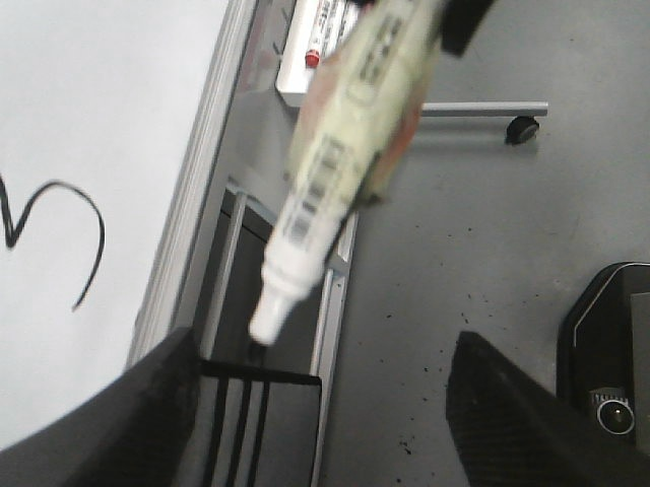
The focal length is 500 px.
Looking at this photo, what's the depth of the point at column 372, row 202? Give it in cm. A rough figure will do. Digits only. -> 12
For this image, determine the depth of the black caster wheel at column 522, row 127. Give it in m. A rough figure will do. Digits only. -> 1.09
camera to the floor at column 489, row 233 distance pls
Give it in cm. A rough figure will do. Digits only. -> 106
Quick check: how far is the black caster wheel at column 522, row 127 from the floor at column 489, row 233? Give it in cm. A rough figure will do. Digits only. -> 24
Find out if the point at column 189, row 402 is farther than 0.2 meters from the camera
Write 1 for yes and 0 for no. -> 0
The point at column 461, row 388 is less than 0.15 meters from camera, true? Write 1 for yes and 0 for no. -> 1
